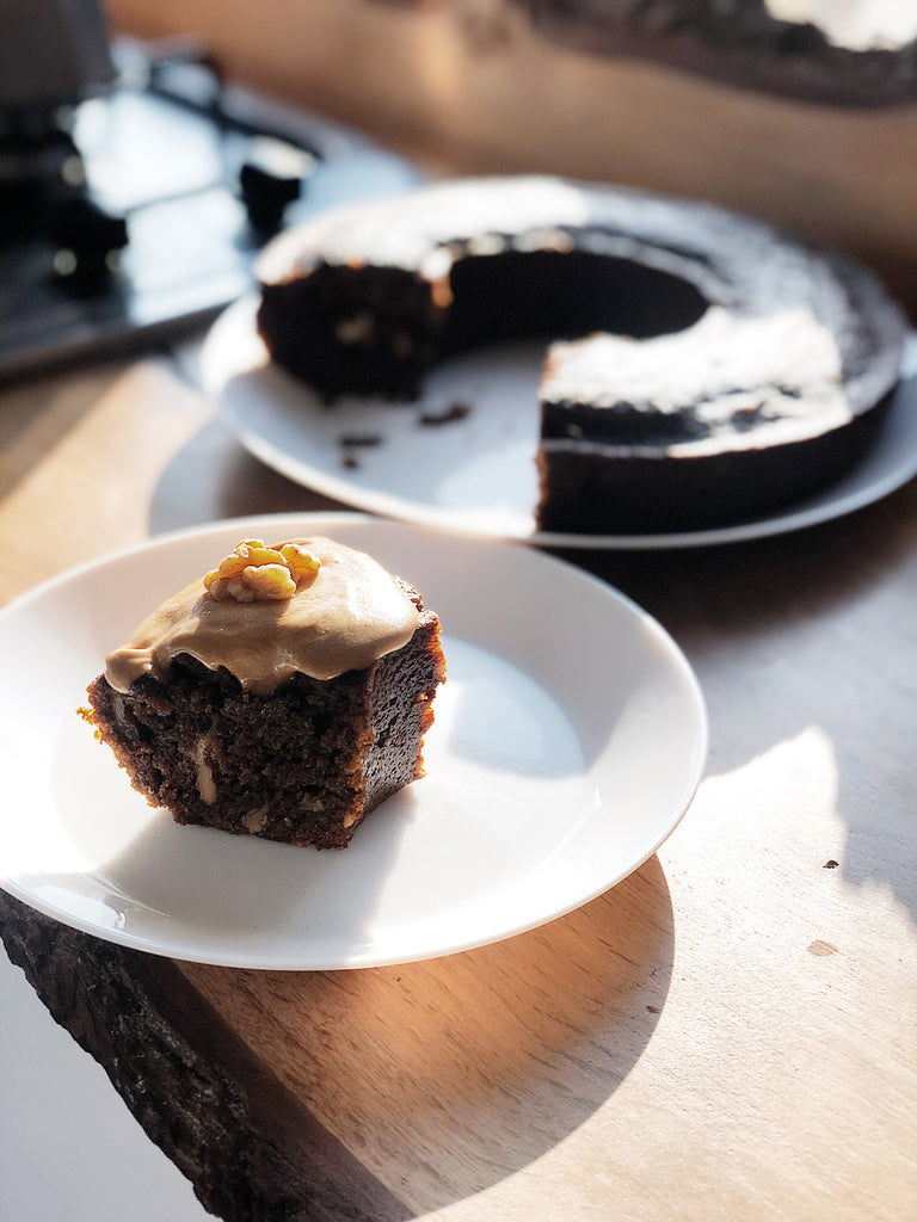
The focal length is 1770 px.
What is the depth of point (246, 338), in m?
0.654
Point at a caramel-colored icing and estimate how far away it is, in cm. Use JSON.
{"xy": [276, 628], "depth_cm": 41.1}
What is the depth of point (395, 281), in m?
0.655
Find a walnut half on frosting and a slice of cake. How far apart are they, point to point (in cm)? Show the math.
Walnut half on frosting: at (262, 572), depth: about 41.6 cm
Slice of cake: at (276, 695), depth: about 41.3 cm
Gap in the image plane: about 2.9 cm
Depth gap = 41.6 - 41.3 = 0.3 cm
Straight-line distance = sqrt(gap in the image plane^2 + depth gap^2) = sqrt(2.9^2 + 0.3^2) = 2.9 cm
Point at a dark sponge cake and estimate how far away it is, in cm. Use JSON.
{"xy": [610, 290], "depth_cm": 67.9}
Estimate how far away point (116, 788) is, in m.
0.440
